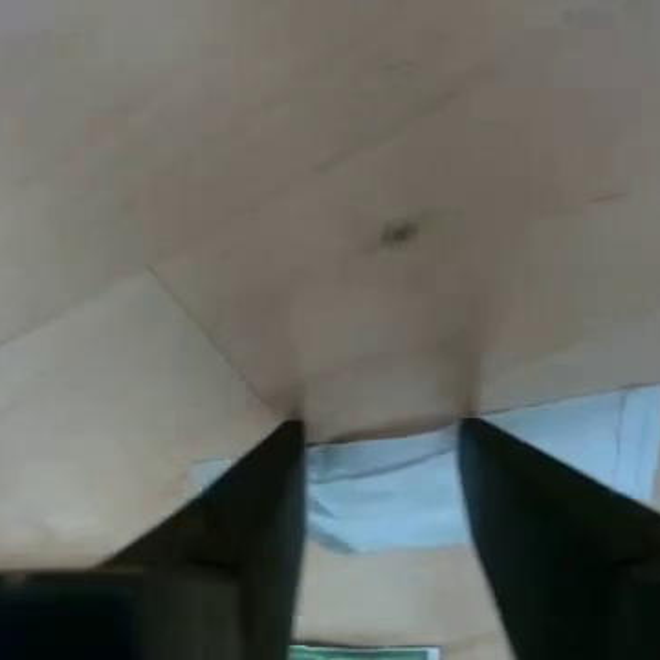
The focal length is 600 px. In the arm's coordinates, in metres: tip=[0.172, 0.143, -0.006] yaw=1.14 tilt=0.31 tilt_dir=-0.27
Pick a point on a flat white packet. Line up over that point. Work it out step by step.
Flat white packet: pixel (385, 486)
Spot straight below the gripper: (378, 439)
Gap right in the image ≈ 0.002 m
Gap up in the image ≈ -0.011 m
Image right, in the arm's axes = (cos(yaw), sin(yaw)) = (cos(1.14), sin(1.14)) = (0.418, 0.909)
Image up, in the arm's axes = (-sin(yaw), cos(yaw)) = (-0.909, 0.418)
Move = gap right * image right + gap up * image up = 0.002 * (0.418, 0.909) + (-0.011) * (-0.909, 0.418) = (0.011, -0.003) m
New position = tip + move = (0.172, 0.143) + (0.011, -0.003) = (0.183, 0.140) m
Distance to move = sqrt(0.011^2 + (-0.003)^2) = 0.011 m
Lined up already (within 0.02 m)? 0.011 < 0.02, so yes
